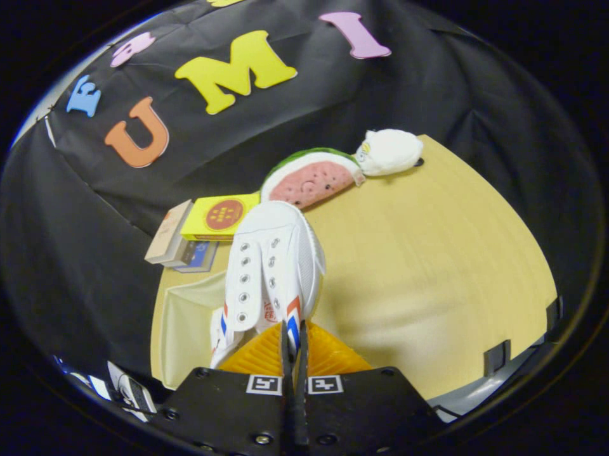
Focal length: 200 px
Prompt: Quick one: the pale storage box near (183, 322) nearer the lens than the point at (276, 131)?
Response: Yes

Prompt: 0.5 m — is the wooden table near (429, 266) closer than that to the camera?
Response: Yes

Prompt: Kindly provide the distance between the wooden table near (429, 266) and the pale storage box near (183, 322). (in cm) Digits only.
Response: 51.4

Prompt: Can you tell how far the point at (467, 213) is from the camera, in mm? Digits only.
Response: 356

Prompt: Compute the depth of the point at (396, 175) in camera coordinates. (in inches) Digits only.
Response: 21.0

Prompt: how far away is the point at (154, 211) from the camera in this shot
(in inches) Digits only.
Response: 32.1

